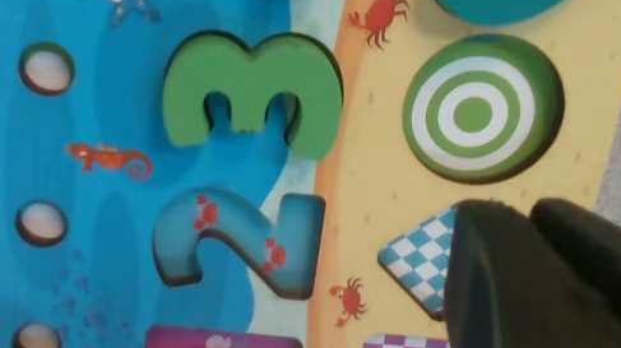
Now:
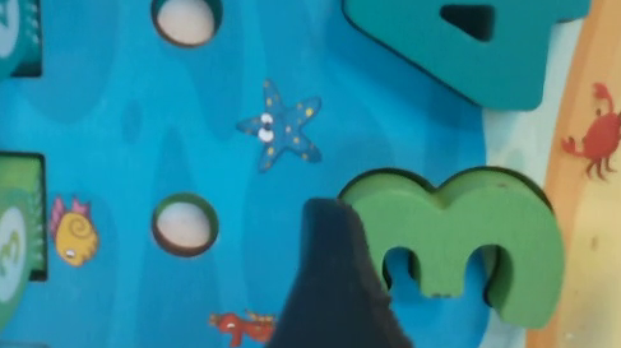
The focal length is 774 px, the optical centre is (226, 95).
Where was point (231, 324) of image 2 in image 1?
[83, 152]
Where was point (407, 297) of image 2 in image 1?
[226, 135]
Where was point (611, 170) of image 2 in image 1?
[386, 40]
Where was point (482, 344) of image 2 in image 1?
[282, 175]
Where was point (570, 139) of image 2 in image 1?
[355, 14]
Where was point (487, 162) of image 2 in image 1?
[291, 29]
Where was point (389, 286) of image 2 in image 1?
[211, 124]
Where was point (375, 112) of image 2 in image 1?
out of view
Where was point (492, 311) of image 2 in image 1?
[289, 148]
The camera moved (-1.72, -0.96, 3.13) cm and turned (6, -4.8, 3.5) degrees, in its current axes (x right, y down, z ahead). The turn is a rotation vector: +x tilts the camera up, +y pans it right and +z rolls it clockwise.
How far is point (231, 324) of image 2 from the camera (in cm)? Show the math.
In image 1: (83, 152)
Lens distortion: small
Without the rotation = (83, 152) rotated by (-6, 4.8, -3.5) degrees = (154, 240)
Parallax in y = 240 - 324 = -84 px
Pixels from centre = 240 - 95 = 145 px
Depth = (focal length * move down - pixels from centre * move ahead) / parallax = (774 * (-0.96) - 145 * 3.13) / (-84) = (-743.04 - 453.85) / (-84) = -1196.89 / (-84) = 14.2 cm
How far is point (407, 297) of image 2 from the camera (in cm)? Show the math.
In image 1: (226, 135)
Lens distortion: small
Without the rotation = (226, 135) rotated by (-6, 4.8, -3.5) degrees = (296, 215)
Parallax in x = 296 - 407 = -111 px
Pixels from centre = 296 - 226 = 70 px
Depth = (focal length * move right - pixels from centre * move ahead) / parallax = (774 * (-1.72) - 70 * 3.13) / (-111) = (-1331.28 - 219.1) / (-111) = -1550.38 / (-111) = 14.0 cm
